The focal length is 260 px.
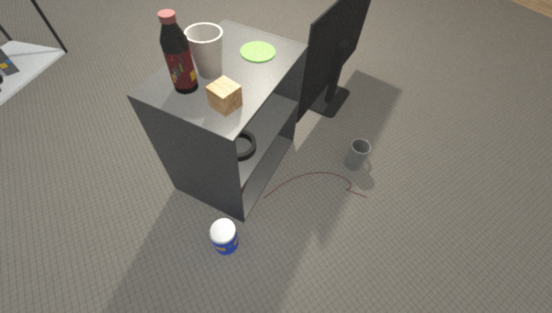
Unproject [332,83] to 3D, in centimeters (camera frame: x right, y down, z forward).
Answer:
(24.1, -30.9, 111.3)

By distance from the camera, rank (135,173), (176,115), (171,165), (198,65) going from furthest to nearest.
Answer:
(135,173) → (171,165) → (198,65) → (176,115)

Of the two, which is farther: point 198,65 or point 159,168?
point 159,168

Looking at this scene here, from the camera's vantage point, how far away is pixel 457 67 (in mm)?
1425

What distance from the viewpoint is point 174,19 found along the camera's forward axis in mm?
477

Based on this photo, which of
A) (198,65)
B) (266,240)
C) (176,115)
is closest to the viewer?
(176,115)

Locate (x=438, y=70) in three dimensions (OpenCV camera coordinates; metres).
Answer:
(0.865, -0.459, 1.402)

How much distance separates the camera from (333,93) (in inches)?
46.77

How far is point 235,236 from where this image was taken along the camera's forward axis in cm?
73.4

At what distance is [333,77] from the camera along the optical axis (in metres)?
1.091

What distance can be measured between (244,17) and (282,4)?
0.305 m

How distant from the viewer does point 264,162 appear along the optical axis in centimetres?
98.5

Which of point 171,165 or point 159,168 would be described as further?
point 159,168

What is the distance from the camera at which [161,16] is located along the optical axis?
46.6 cm

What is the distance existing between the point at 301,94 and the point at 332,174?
0.315 meters

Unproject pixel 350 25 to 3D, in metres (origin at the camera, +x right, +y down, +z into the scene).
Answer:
(0.288, -0.503, 1.016)

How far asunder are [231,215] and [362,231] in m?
0.428

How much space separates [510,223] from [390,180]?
1.317 ft

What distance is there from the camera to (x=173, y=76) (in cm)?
55.6

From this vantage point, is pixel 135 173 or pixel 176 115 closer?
pixel 176 115

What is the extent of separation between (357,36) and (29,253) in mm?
1432

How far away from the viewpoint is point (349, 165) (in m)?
0.976

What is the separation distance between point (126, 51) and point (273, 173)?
1.058 metres
